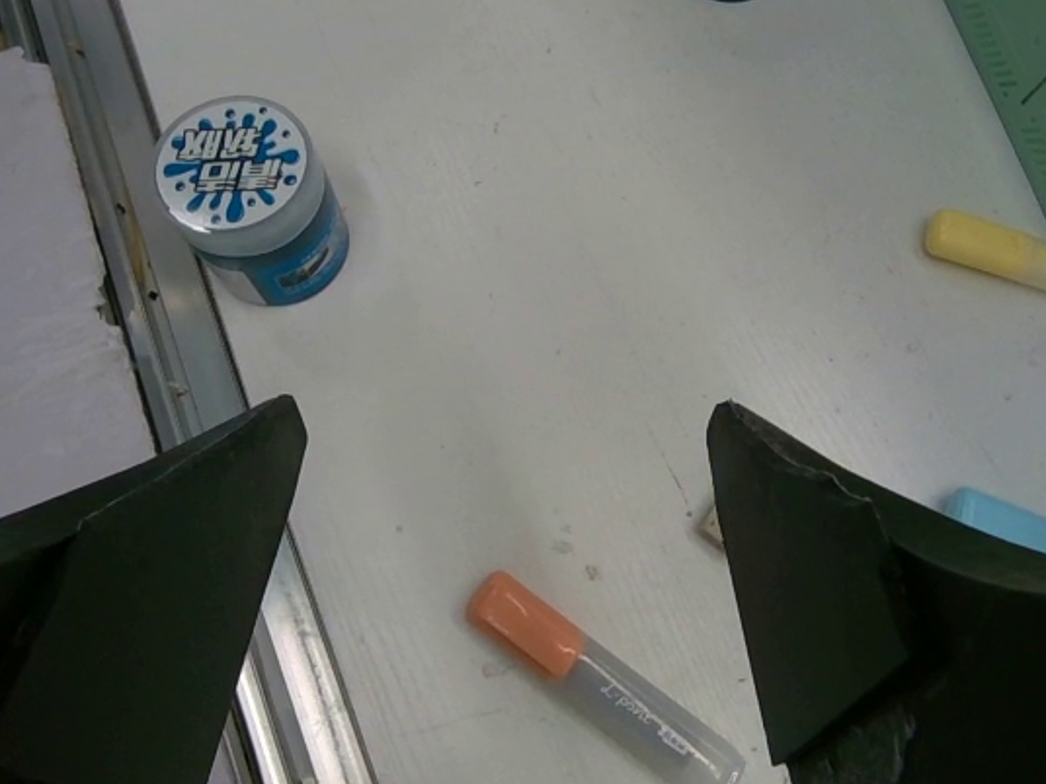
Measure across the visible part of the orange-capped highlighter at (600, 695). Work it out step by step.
Physical size ≈ 2.3 cm
Edges: (586, 714), (624, 664)
Size in the image = √((624 − 586)² + (714 − 664)²) = 63 px
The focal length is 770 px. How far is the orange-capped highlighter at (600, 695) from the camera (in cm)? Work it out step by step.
Depth = focal length × physical size / size in the image = 770 × 2.3 / 63 = 28.1 cm
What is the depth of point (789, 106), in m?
0.398
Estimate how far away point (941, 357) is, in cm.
35.1
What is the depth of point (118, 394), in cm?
33.1
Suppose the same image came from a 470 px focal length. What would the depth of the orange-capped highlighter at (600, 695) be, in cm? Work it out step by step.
Depth = focal length × physical size / size in the image = 470 × 2.3 / 63 = 17.2 cm
